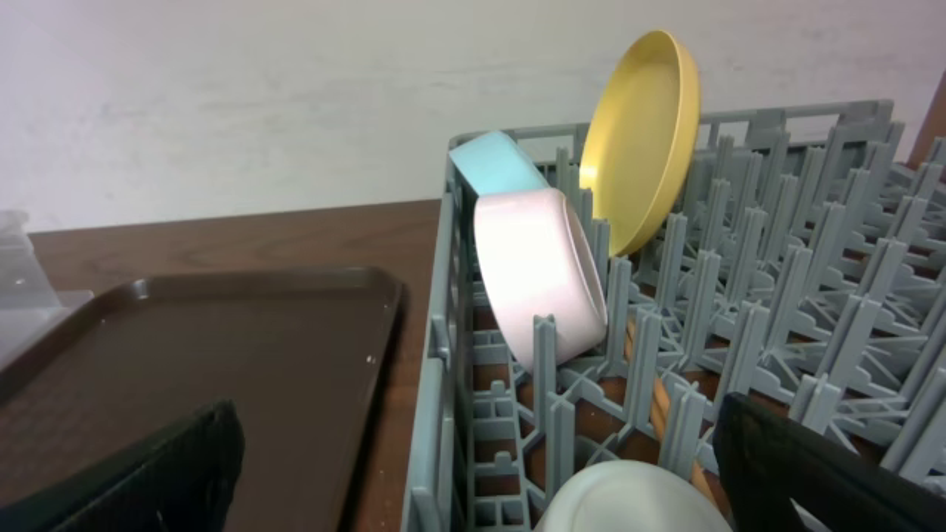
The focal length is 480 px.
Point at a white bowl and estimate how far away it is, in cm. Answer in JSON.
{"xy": [537, 265], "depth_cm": 25.7}
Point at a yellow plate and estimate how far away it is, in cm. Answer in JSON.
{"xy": [642, 133], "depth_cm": 40.0}
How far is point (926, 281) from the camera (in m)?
0.36
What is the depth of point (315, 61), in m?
0.53
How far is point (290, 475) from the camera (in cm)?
28.1
